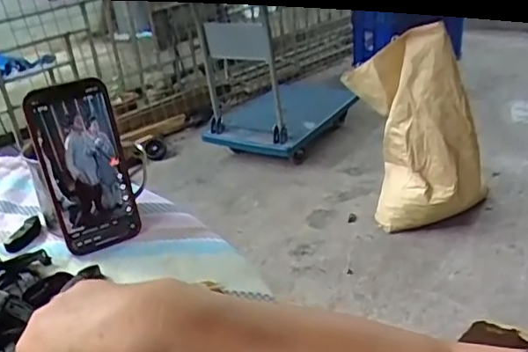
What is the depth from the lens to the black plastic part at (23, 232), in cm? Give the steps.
Edges: (39, 219), (7, 251)
Actual span parallel to the image plane ≈ 4.7 cm
Span in pixels = √((39 − 7)² + (251 − 219)²) = 45 px
Focal length ≈ 540 px
Depth = focal length × actual span ÷ span in pixels = 540 × 4.7 ÷ 45 = 56.4 cm
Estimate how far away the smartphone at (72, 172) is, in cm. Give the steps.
Edges: (60, 83), (105, 248)
Actual span parallel to the image plane ≈ 16.0 cm
Span in pixels = √((105 − 60)² + (248 − 83)²) = 171 px
Depth = focal length × actual span ÷ span in pixels = 540 × 16.0 ÷ 171 = 50.5 cm
